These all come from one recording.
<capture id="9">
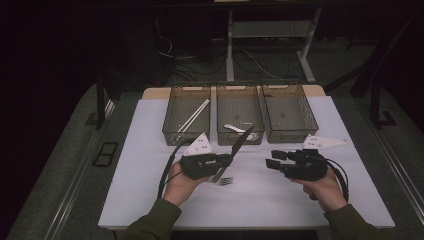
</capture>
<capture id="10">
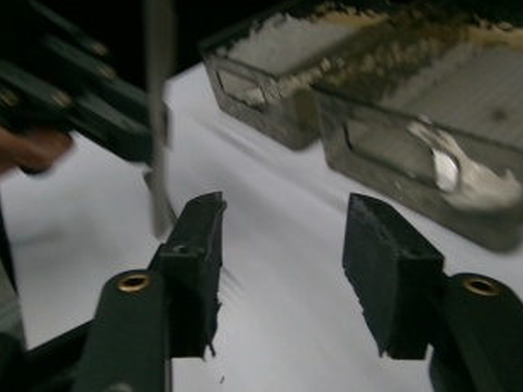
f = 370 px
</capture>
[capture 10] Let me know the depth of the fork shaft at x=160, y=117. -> 17.5 centimetres
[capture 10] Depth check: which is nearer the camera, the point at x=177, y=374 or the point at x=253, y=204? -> The point at x=177, y=374
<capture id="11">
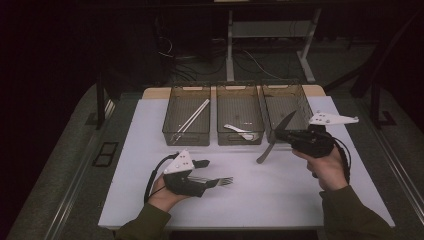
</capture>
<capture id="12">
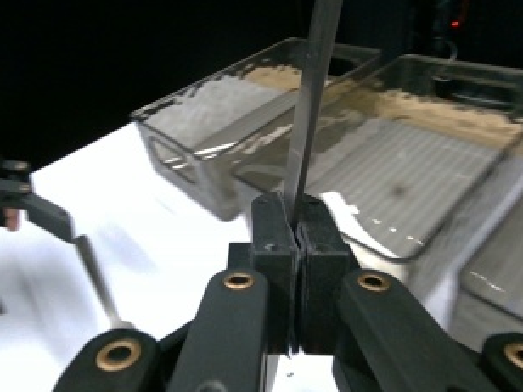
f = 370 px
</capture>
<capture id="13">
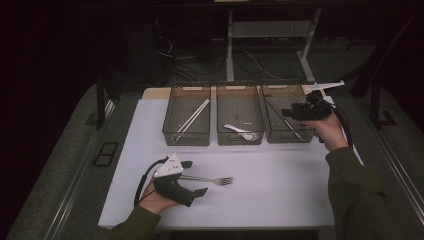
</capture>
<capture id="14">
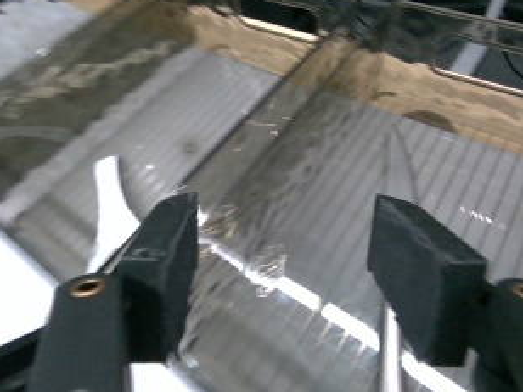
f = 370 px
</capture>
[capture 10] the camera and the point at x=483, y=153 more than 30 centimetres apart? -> No
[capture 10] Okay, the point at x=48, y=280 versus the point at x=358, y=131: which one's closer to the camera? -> The point at x=358, y=131
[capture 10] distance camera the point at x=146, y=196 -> 34.7 centimetres
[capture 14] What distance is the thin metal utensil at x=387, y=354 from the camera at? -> 18.5 centimetres
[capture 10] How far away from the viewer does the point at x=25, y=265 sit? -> 32.4 centimetres
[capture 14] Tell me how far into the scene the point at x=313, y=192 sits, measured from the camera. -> 25.5 centimetres
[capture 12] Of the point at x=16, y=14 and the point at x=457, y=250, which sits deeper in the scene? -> The point at x=16, y=14
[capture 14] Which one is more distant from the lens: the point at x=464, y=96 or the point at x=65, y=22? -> The point at x=65, y=22
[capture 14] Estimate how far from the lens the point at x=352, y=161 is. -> 26.6 centimetres
